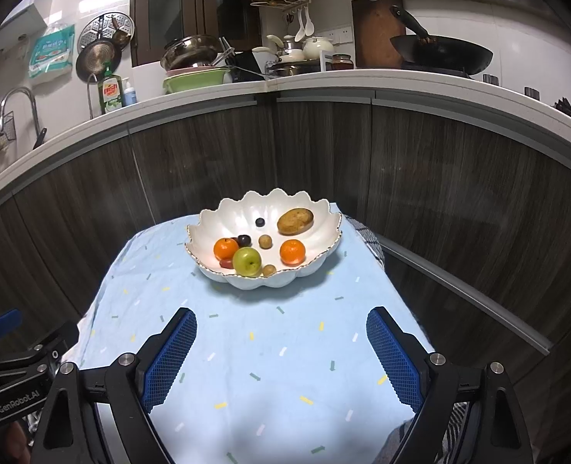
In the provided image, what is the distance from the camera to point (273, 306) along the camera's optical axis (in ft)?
1.14

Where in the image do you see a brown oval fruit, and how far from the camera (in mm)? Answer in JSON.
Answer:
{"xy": [295, 221], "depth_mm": 475}

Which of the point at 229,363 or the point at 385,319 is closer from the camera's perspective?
the point at 385,319

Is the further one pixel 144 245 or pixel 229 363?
pixel 144 245

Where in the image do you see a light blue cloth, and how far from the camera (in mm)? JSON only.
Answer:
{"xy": [278, 363], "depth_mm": 262}

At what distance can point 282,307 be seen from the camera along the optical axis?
0.34 meters

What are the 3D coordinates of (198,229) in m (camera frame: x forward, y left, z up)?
(0.445, 0.170, 0.006)

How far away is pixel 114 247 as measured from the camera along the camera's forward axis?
22.41 inches

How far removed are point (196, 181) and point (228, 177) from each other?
108mm

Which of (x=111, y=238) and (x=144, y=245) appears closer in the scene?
(x=144, y=245)

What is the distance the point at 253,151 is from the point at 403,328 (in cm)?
66.5

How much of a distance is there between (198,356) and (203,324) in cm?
5.5

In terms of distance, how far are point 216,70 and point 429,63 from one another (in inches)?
30.04

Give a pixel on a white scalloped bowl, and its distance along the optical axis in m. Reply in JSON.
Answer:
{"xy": [316, 263], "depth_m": 0.338}

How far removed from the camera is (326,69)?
88.2 cm

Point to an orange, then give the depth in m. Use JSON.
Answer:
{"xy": [226, 248], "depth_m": 0.418}

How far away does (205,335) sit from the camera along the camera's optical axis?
0.30 metres

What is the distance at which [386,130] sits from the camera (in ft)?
1.41

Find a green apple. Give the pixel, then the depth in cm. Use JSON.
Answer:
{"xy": [247, 262], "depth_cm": 37.5}

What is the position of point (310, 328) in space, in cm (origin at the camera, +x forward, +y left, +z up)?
(30.6, -3.4, -13.2)

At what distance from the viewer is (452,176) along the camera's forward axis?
35.0cm

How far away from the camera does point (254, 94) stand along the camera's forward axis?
25.75 inches
